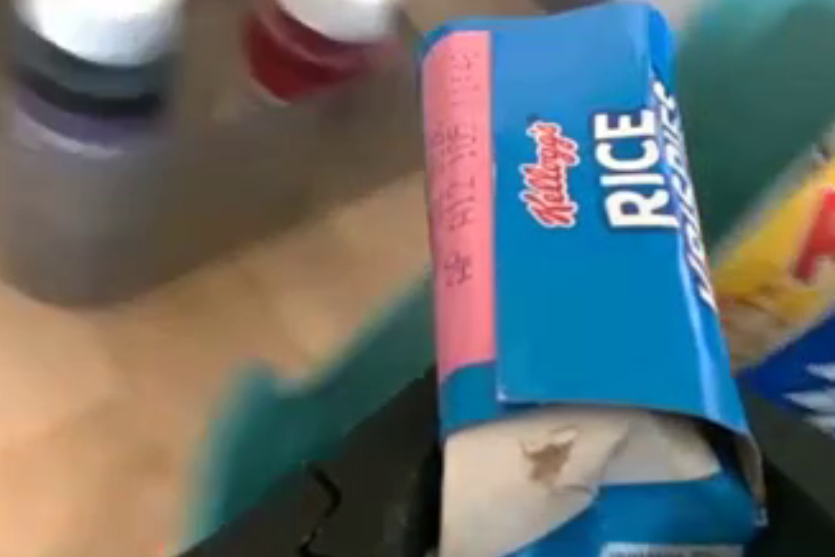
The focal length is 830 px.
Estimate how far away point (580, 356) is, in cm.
7.7
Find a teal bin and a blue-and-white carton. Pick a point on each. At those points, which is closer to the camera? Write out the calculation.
Teal bin: at (797, 31), depth ≈ 26.4 cm
Blue-and-white carton: at (603, 517), depth ≈ 7.5 cm
Compare the depths: 7.5 < 26.4
Closer: blue-and-white carton
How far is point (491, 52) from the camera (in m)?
0.105
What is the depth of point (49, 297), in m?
0.219
